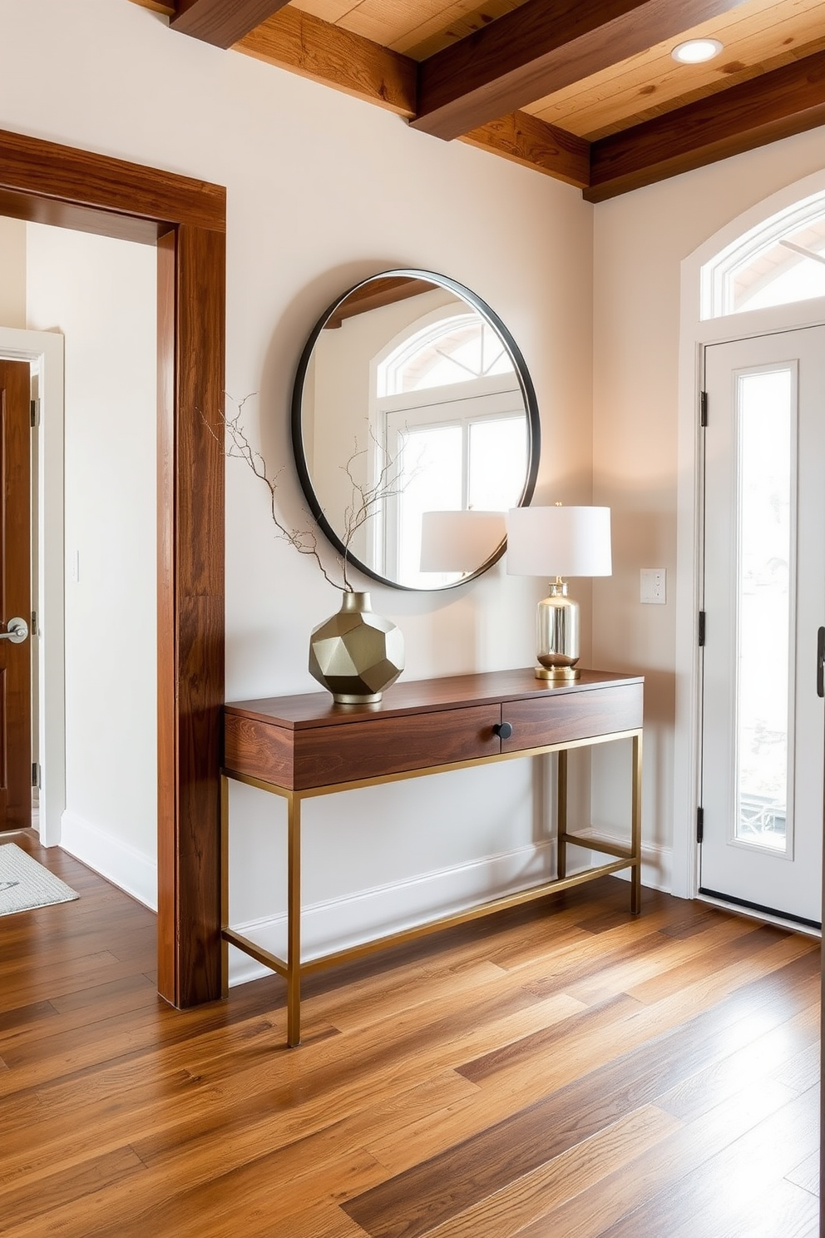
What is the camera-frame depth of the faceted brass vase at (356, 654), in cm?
258.8
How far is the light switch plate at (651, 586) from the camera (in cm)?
353.3
